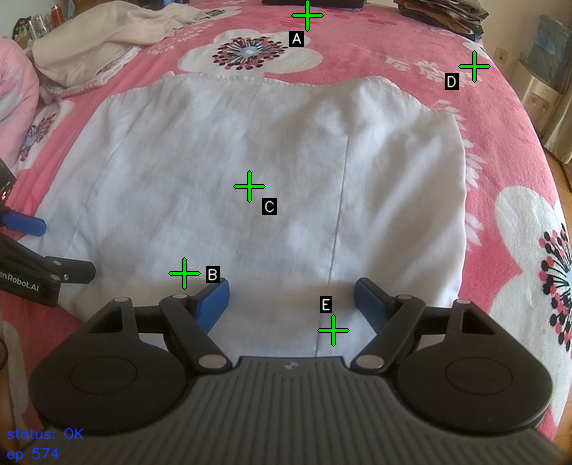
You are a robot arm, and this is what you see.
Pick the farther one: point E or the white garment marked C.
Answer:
the white garment marked C
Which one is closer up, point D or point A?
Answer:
point D
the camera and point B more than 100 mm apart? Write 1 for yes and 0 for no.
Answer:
1
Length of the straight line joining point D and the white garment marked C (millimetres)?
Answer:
around 482 mm
